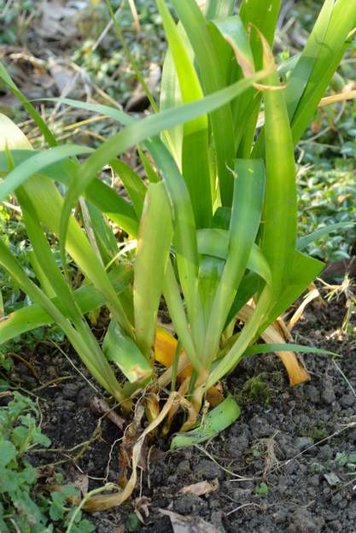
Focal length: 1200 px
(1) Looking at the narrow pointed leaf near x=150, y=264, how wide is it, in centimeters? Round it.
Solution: around 3 centimeters
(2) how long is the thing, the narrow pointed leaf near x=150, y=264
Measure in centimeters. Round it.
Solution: around 16 centimeters
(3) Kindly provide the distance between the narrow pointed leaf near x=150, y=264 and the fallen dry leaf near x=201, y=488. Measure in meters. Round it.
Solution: around 0.25 meters
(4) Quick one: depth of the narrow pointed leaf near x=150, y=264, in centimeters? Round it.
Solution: around 109 centimeters
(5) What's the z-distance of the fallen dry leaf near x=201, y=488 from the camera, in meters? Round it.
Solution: around 1.19 meters
